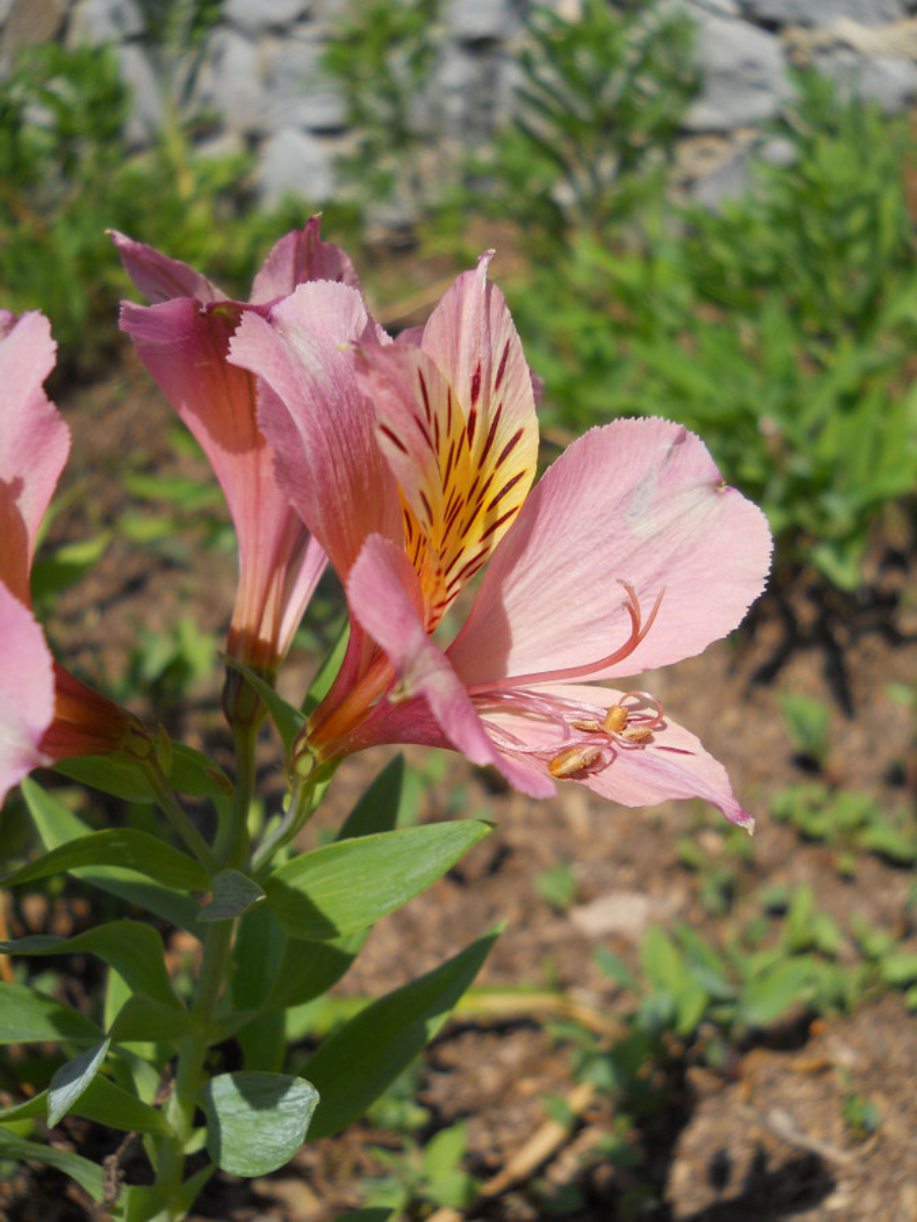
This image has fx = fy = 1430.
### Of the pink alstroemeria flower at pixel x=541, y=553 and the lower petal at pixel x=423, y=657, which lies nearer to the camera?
the lower petal

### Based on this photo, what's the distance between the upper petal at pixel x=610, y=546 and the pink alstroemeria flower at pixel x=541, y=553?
0.7 centimeters

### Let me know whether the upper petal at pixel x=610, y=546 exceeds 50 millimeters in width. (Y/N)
N

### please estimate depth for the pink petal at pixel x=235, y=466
14.8 centimeters

